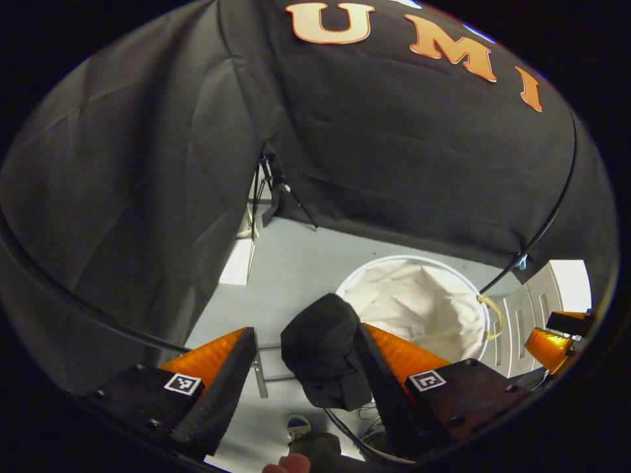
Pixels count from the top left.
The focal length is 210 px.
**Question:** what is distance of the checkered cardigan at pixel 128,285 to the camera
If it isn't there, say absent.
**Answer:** absent

**Question:** At which pixel can you see a white block, and how far away, in cm? If it isn't there, say absent.
**Answer:** 236,263, 95.2cm

**Question:** Roughly how far is the point at 263,255 from the point at 370,232 in the actual scene?
**Answer:** 57.6cm

**Question:** What's the camera depth reading for the point at 392,217?
**Answer:** 101.8cm

